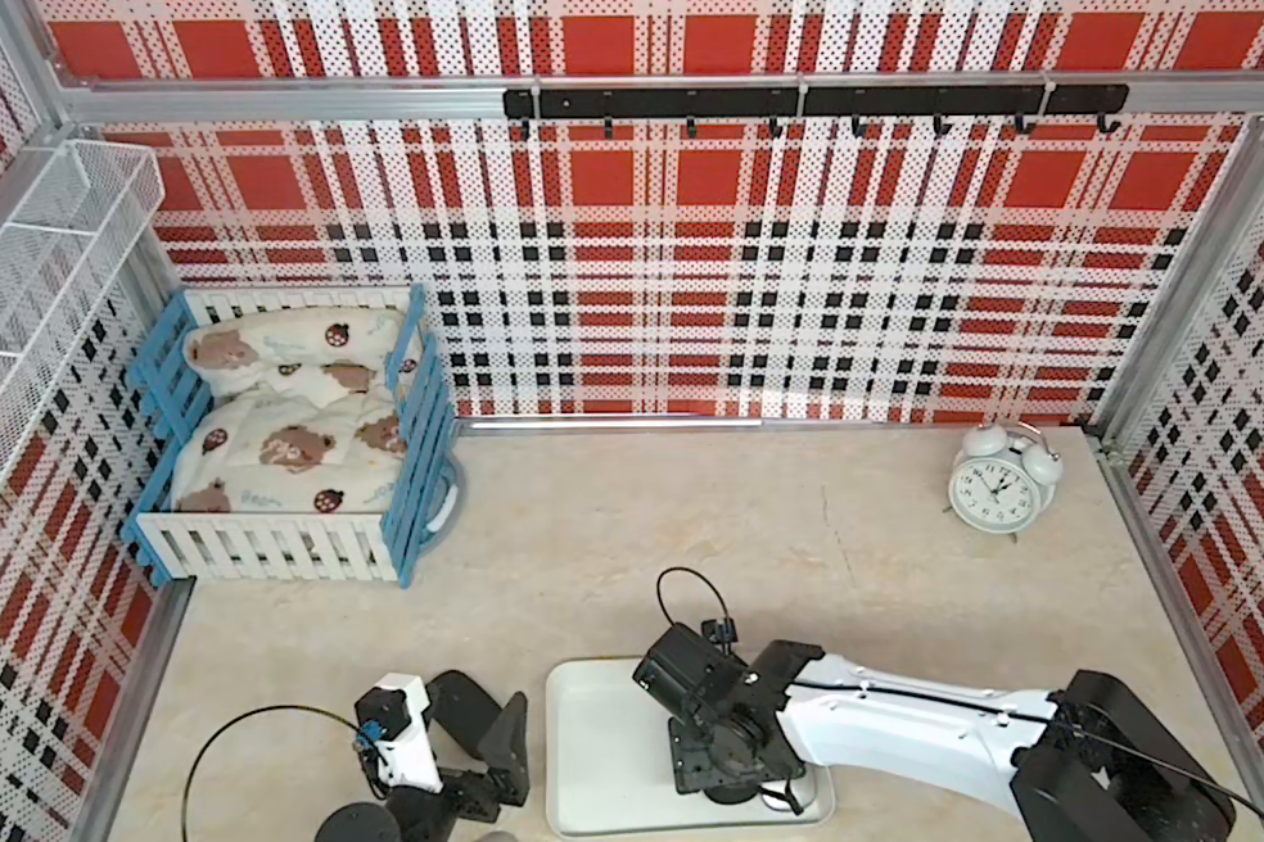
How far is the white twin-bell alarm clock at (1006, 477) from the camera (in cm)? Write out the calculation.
Actual size ≈ 13.3 cm
Edges: (985, 530), (1026, 424)
Size in pixels = √((1026 - 985)² + (530 - 424)²) = 114 px
Focal length ≈ 940 px
Distance from the camera = focal length × actual size / size in pixels = 940 × 13.3 / 114 = 109.7 cm
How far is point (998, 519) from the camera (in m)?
1.097
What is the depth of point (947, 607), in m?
1.054
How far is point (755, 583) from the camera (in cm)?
107.5
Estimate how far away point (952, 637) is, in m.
1.036
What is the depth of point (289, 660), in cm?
102.3
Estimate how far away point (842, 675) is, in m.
0.627
